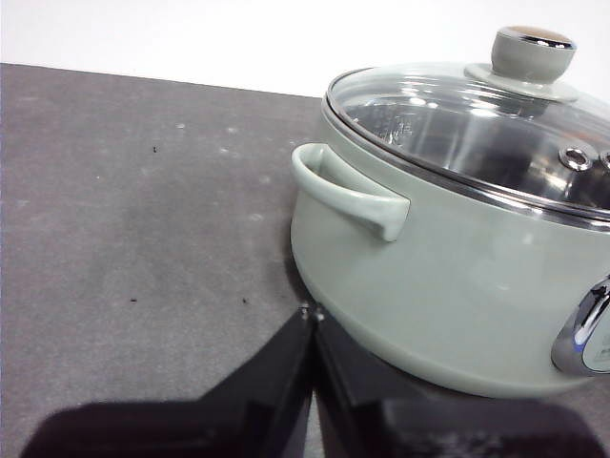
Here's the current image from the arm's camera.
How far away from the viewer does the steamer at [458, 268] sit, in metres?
0.210 m.

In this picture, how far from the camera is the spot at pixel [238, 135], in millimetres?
566 mm.

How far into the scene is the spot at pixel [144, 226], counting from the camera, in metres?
0.361 m.

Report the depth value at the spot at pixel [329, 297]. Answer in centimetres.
27.1 cm.

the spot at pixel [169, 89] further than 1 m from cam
Nope.

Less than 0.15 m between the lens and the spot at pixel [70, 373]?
Nope.

